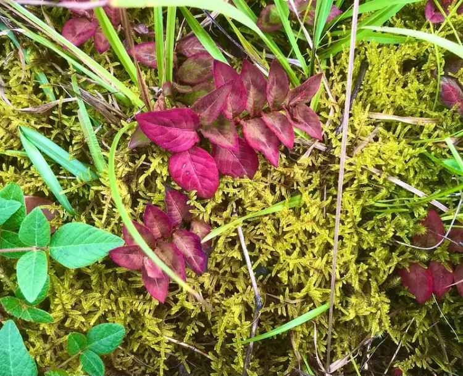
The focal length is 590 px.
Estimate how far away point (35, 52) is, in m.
0.314
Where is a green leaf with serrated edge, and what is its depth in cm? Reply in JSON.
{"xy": [81, 245], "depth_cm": 27.9}
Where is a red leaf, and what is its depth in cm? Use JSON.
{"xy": [171, 128], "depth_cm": 27.9}
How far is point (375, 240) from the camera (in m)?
0.313
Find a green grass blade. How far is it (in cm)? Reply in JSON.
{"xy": [259, 213], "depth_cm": 30.2}
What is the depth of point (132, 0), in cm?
19.8
